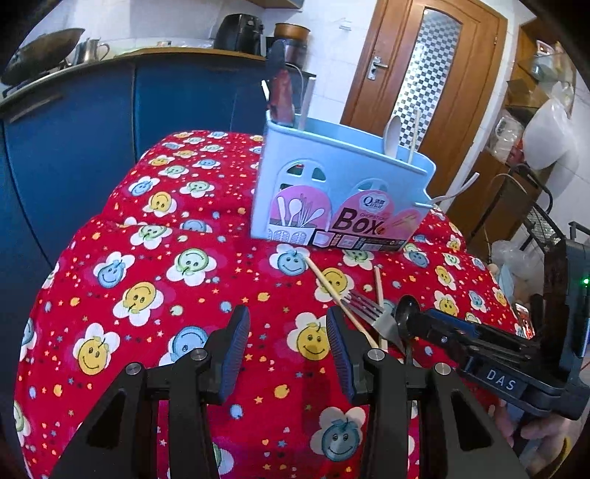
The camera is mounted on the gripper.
In this image, the depth of the point at (341, 306) is roughly 17.8 cm.
The estimated distance from the point at (220, 343) to the point at (470, 164) is 163.3 cm.
The point at (220, 343) has a depth from the camera of 8.5 cm.
The depth of the point at (336, 357) is 9.1 cm.
Between the point at (470, 164) and the point at (168, 221), the lens is nearest to the point at (168, 221).
The distance from the camera to the point at (123, 143) exceeds that to the point at (285, 399) by 33.4 cm.
